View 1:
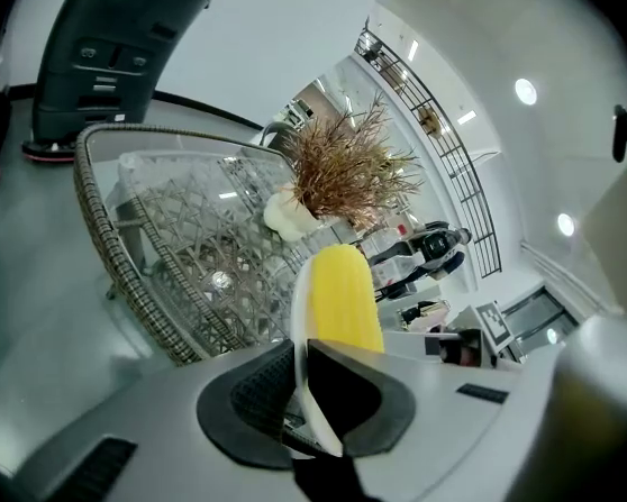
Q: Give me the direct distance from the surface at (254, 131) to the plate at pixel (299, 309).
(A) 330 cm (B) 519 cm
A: (A)
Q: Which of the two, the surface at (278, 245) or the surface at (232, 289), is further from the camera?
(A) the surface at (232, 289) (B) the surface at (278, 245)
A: (B)
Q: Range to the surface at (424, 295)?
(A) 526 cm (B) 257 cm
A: (A)
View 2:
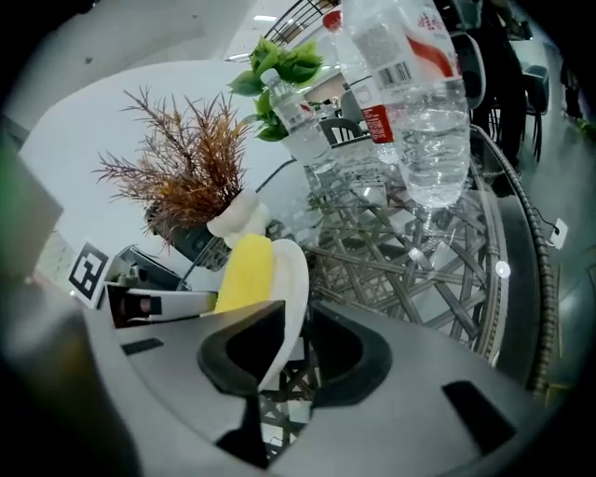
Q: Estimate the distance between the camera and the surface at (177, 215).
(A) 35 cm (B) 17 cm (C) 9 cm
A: (B)
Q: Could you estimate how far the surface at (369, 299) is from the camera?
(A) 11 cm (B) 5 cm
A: (A)
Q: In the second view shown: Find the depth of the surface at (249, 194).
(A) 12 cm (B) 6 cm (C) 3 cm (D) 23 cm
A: (D)
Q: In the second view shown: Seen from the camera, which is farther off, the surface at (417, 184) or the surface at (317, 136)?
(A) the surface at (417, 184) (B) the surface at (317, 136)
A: (B)
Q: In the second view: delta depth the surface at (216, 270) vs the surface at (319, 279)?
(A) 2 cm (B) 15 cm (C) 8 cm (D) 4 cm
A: (B)
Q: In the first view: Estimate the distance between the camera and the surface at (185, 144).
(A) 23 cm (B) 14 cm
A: (A)
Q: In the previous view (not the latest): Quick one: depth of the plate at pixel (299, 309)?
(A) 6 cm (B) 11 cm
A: (B)
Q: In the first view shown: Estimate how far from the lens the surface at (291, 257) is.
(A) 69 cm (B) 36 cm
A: (B)
